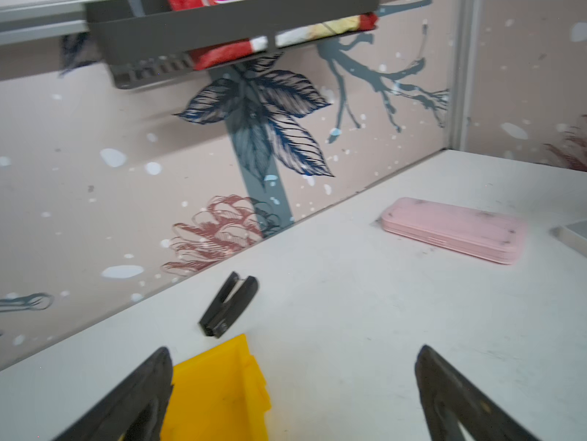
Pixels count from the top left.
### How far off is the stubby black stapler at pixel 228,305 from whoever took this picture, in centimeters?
Close to 37.6 cm.

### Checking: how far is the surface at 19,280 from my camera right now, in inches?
About 16.2 in.

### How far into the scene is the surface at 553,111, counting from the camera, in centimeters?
It's about 56.0 cm away.

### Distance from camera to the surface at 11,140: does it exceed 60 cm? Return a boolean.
False

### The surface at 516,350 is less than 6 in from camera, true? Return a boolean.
False

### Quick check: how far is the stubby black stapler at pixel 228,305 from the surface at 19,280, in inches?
Close to 14.3 in.

